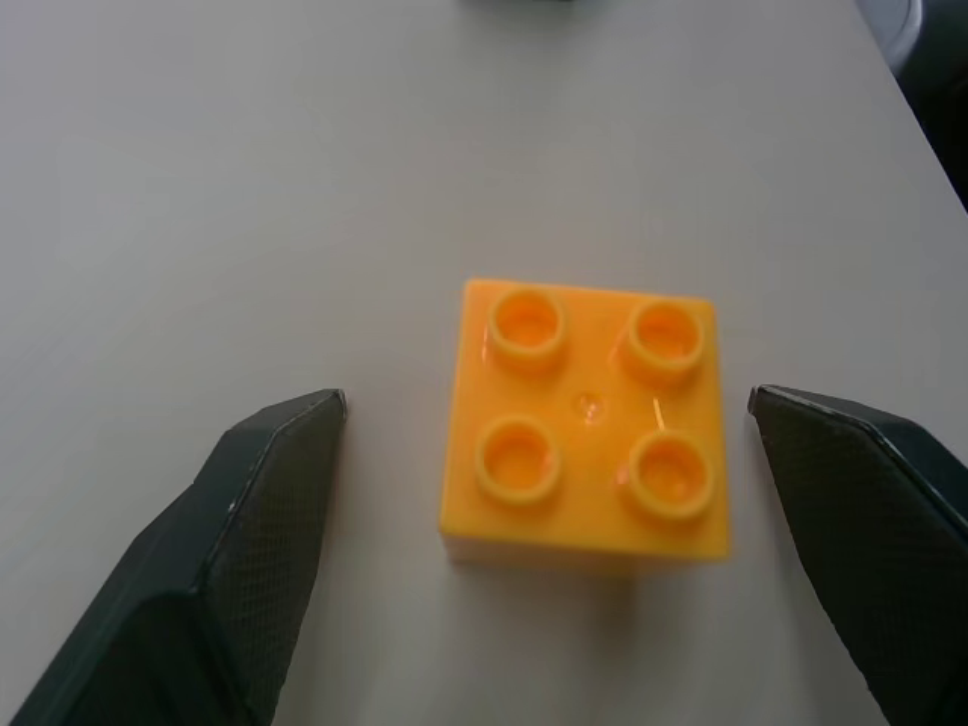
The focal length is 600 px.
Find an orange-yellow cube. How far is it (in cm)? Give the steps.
Location: (589, 440)
Endpoints: (450, 417), (721, 442)
Apparent size = sqrt((721 - 450)**2 + (442 - 417)**2) = 272 px
True size ~ 3.5 cm
Distance from the camera = focal length * true size / apparent size = 600 * 3.5 / 272 = 7.7 cm
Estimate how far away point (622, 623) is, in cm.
8.9
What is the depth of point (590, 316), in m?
0.08
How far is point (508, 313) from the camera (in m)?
0.08
